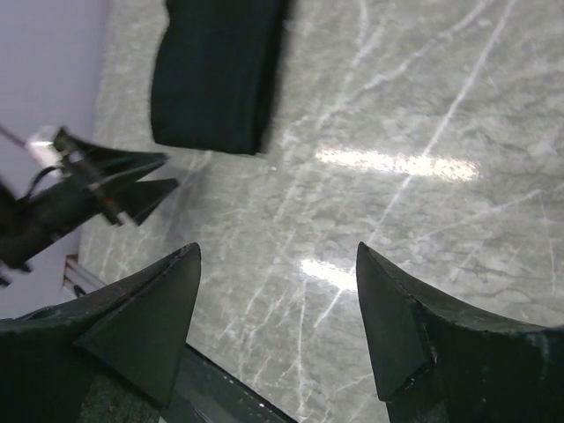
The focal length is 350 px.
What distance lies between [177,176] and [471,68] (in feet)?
1.298

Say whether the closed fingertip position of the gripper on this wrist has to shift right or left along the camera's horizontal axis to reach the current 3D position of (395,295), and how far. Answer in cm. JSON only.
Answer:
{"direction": "right", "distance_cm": 3.4}

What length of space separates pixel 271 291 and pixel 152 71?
0.424 metres

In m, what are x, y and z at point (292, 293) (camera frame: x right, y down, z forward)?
(0.003, 0.088, 0.367)

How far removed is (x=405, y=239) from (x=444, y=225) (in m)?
0.034

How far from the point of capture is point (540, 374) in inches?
1.72

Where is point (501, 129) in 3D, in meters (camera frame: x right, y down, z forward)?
(0.156, -0.059, 0.252)

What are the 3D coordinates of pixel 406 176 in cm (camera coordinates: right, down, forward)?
(10.0, -2.8, 29.5)

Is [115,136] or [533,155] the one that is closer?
[533,155]

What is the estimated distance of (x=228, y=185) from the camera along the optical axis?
0.437 metres

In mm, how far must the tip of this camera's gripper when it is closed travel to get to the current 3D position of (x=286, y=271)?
229

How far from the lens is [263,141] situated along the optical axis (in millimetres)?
403

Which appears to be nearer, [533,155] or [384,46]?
[533,155]

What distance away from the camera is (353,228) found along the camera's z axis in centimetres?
32.5

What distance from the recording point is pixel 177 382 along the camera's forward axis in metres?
0.479

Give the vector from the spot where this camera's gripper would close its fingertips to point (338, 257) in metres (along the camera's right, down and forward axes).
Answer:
(0.053, 0.028, 0.184)

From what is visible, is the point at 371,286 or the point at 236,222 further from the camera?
the point at 236,222

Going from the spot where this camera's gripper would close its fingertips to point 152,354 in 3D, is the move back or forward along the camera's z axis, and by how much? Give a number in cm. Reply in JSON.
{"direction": "back", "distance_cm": 5.0}

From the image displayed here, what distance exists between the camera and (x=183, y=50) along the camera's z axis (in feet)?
1.571

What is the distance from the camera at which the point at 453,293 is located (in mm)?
268

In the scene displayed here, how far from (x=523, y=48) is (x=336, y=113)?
0.157 metres

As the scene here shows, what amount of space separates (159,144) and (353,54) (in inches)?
13.64

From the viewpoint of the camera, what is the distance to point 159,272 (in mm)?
108

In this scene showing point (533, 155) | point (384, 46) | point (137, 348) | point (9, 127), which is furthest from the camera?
point (9, 127)

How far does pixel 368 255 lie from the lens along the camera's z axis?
0.419 feet

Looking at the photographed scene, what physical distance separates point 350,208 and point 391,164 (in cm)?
5.6

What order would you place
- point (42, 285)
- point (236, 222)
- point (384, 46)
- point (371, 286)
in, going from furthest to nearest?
1. point (42, 285)
2. point (236, 222)
3. point (384, 46)
4. point (371, 286)
